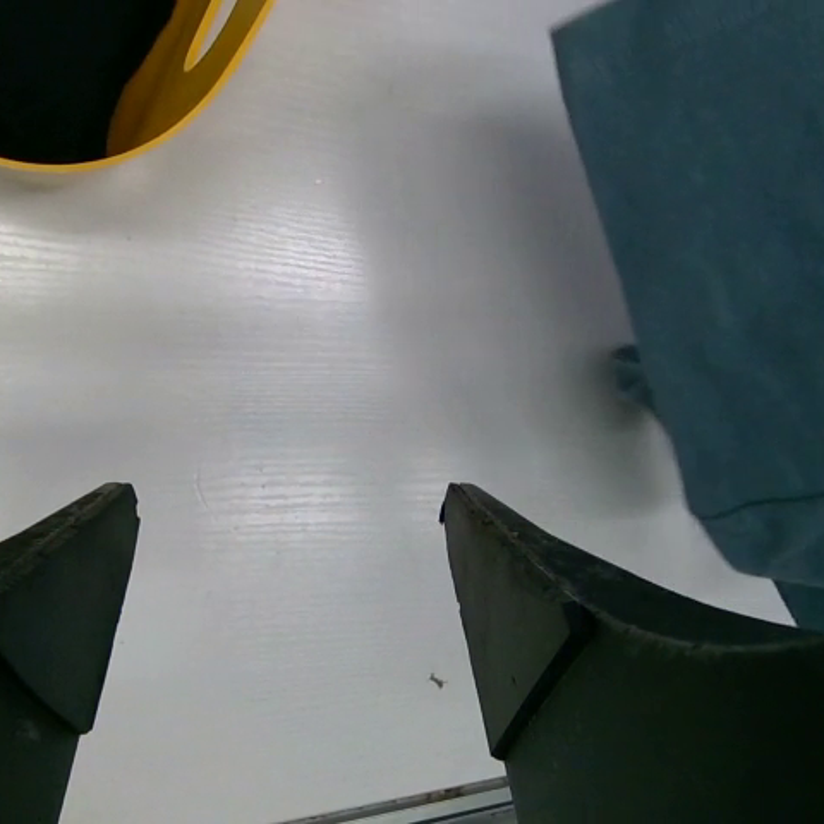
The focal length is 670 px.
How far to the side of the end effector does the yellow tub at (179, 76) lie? 4.0 centimetres to the left
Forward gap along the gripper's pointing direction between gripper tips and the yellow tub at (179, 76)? about 15.2 centimetres
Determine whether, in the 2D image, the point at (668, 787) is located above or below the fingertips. below
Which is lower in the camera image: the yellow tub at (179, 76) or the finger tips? the finger tips
